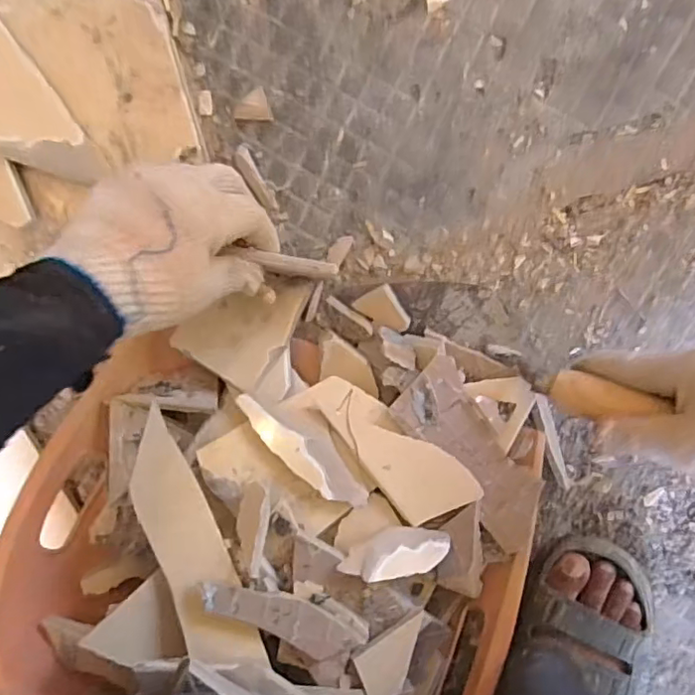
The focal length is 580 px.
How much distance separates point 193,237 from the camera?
38.8cm

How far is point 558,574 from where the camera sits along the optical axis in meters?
0.456

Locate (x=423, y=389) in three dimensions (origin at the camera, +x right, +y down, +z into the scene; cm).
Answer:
(6.1, 3.7, 44.8)

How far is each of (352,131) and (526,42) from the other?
153mm

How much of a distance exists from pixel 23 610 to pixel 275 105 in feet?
1.539

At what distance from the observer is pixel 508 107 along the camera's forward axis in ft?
1.634

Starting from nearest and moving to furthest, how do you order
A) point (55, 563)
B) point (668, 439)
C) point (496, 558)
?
point (668, 439) → point (496, 558) → point (55, 563)

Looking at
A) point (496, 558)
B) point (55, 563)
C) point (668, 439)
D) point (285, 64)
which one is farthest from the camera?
point (285, 64)

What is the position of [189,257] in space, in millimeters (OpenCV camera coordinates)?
(-99, -52, 392)

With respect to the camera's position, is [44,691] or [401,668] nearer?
[401,668]

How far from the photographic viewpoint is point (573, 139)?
488 mm

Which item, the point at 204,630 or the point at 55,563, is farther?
the point at 55,563

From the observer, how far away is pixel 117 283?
0.360 meters

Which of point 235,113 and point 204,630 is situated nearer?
point 204,630

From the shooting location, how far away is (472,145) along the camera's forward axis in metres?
0.504

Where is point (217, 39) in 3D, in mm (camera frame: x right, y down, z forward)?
(-105, -250, 549)

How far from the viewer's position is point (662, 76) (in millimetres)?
476

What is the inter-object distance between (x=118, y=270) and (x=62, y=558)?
0.287 metres

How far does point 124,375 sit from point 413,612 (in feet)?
1.065

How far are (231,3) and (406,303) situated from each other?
0.953 feet

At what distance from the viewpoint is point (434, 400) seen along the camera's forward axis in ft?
1.467

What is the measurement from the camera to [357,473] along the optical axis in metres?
0.444

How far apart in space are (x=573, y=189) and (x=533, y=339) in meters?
0.123
